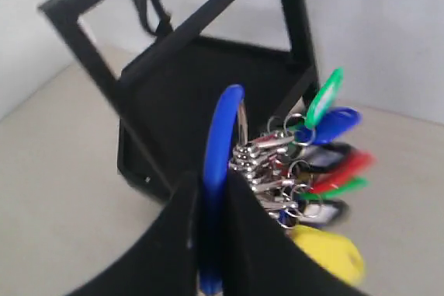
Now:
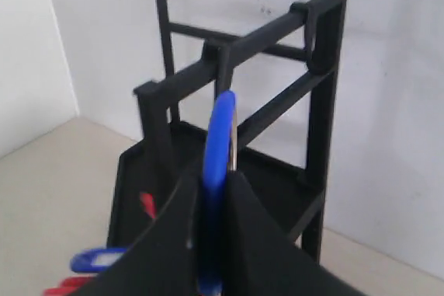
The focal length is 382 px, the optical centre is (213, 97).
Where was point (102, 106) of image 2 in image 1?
[112, 29]
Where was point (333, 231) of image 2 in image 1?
[345, 102]
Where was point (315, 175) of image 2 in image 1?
[301, 54]
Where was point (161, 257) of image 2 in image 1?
on the gripper
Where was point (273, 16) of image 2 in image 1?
out of view
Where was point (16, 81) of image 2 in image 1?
[25, 22]
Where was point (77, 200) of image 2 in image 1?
[109, 119]
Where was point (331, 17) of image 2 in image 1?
out of view
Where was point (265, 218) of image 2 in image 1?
on the gripper
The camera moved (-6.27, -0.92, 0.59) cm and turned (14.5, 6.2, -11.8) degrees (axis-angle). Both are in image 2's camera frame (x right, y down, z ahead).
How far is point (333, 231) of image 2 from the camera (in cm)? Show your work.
Match in image 1: (345, 102)
Lens distortion: small
With the camera's turn undone = (345, 102) rotated by (-14.5, -6.2, 11.8) degrees = (291, 222)
Shift in x = 291 - 333 = -42 px
Pixels from centre = 291 - 213 = 78 px
Depth = (focal length · move right - pixels from centre · move ahead) / shift = (382 · (-6.27) - 78 · 0.59) / (-42) = (-2395.14 - 46.02) / (-42) = -2441.16 / (-42) = 58.1 cm
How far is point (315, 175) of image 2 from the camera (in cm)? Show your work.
Match in image 1: (301, 54)
Lens distortion: small
With the camera's turn undone = (301, 54) rotated by (-14.5, -6.2, 11.8) degrees = (256, 165)
Shift in x = 256 - 315 = -59 px
Pixels from centre = 256 - 213 = 43 px
Depth = (focal length · move right - pixels from centre · move ahead) / shift = (382 · (-6.27) - 43 · 0.59) / (-59) = (-2395.14 - 25.37) / (-59) = -2420.51 / (-59) = 41.0 cm
